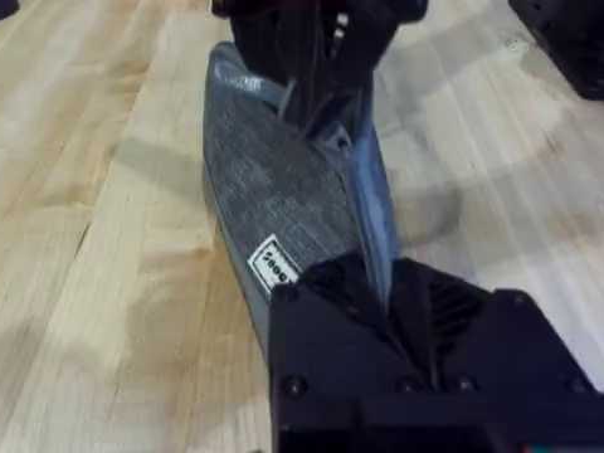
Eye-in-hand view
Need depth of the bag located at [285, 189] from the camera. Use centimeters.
21.9 centimeters
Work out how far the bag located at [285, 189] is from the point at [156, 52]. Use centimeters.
33.4 centimeters
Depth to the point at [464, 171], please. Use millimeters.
339 millimeters
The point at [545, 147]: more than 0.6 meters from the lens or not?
No
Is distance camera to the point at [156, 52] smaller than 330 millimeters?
No
